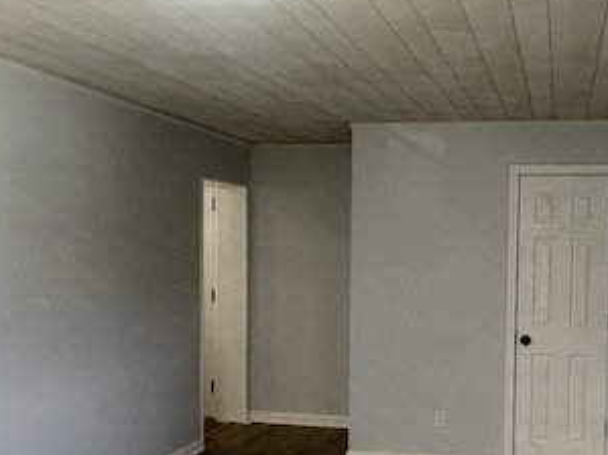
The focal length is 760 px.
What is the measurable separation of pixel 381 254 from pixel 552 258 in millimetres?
1157

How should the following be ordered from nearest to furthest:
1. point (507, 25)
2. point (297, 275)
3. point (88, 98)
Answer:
point (507, 25) < point (88, 98) < point (297, 275)

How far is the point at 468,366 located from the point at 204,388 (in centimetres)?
229

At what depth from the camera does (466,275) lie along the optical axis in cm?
497

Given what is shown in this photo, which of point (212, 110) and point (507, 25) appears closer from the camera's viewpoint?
point (507, 25)

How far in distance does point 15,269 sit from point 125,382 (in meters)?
1.19

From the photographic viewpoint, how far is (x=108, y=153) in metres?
4.55

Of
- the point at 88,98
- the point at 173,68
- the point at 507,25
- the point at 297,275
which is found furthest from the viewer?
the point at 297,275

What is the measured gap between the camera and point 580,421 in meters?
4.72

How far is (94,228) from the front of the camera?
4.42 meters

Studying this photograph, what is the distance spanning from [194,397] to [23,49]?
2.81m

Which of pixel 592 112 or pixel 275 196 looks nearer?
pixel 592 112

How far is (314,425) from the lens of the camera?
6253mm

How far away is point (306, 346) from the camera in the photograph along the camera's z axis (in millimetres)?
6285

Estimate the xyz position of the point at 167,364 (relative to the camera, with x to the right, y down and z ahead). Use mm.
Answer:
(-882, 920, 5193)

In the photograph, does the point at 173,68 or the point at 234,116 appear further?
the point at 234,116

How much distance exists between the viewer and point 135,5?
2.78 meters

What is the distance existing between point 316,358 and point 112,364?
2.07 meters

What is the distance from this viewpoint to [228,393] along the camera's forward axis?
6512 mm

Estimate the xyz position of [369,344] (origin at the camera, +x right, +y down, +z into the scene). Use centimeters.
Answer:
(45, 81, 517)

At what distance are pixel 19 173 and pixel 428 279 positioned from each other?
8.29 feet

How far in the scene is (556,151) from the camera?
482 centimetres

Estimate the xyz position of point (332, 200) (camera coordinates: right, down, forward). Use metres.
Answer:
(0.25, -0.22, 6.20)
